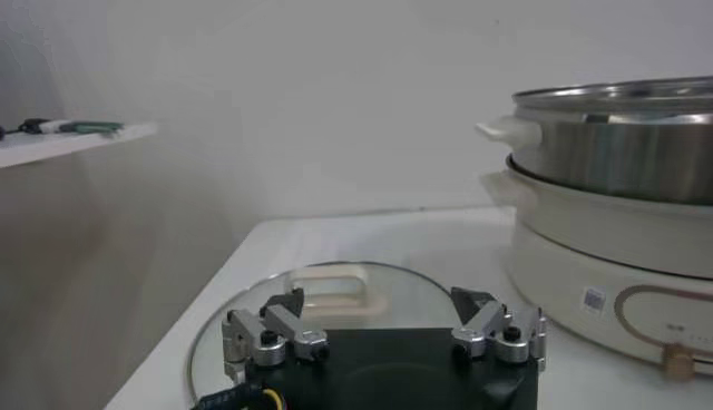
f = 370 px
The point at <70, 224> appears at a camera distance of 74 centimeters.
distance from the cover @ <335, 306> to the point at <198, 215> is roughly 47 centimeters
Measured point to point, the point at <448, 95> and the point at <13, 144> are 60 centimeters apart.
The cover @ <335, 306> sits 37 centimeters from the camera.
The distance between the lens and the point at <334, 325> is 37 centimeters.
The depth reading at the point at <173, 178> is 70 centimeters.
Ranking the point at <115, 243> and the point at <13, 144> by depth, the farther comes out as the point at <115, 243>.
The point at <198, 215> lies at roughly 73 centimeters from the camera.
